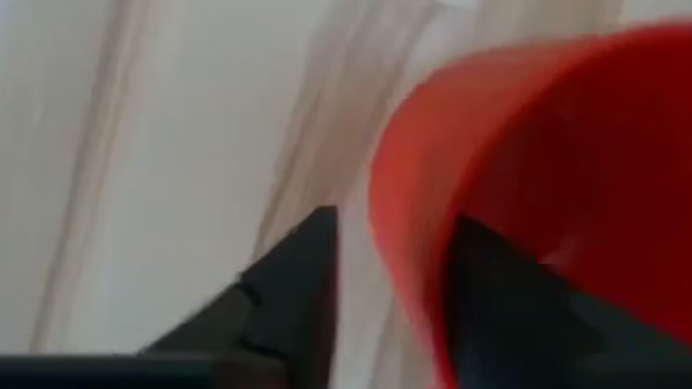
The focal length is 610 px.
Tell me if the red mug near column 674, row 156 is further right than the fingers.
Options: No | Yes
Yes
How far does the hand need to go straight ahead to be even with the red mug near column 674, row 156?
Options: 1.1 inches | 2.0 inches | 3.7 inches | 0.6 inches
1.1 inches
